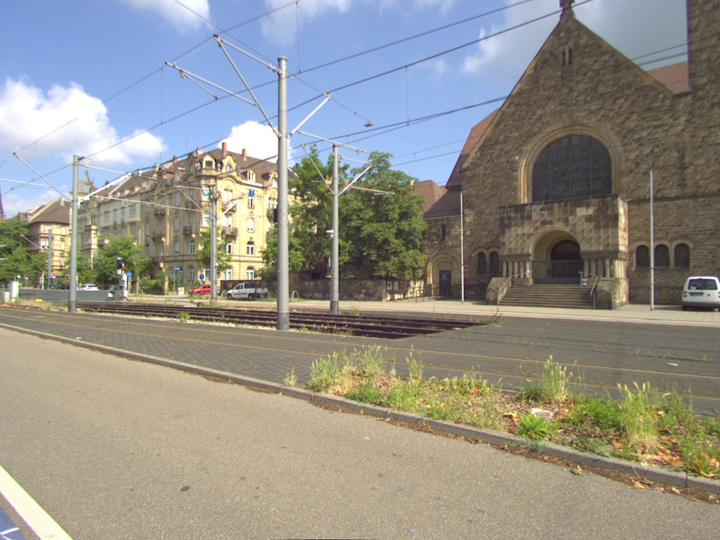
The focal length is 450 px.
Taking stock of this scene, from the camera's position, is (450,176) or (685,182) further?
(450,176)

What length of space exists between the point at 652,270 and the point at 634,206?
7221 mm

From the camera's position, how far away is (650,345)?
9.62 meters

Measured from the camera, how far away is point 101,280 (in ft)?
216

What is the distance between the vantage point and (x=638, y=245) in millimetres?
31159

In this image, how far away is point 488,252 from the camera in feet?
122

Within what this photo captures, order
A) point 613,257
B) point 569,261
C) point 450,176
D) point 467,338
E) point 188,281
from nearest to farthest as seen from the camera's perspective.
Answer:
1. point 467,338
2. point 613,257
3. point 569,261
4. point 450,176
5. point 188,281

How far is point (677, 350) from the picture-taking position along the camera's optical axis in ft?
29.1

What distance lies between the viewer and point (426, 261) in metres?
40.6

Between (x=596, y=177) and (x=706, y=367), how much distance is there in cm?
2993

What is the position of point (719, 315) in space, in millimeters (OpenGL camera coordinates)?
(17415, -2121, -23086)

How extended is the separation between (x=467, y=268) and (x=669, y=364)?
103ft

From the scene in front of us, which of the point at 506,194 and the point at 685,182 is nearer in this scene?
the point at 685,182

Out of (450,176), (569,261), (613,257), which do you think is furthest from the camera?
(450,176)

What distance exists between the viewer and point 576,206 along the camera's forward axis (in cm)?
3004

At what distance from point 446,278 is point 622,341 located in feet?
97.8

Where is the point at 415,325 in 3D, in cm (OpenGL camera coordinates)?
(179, -175, -1478)

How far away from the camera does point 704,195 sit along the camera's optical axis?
1149 inches

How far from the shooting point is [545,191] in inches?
1395

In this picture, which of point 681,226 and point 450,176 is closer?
point 681,226

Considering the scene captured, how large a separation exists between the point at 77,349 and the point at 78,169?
52.3 feet

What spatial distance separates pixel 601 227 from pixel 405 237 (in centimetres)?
1318

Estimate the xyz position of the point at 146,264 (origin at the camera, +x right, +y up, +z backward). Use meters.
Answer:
(-32.83, 0.74, -66.80)
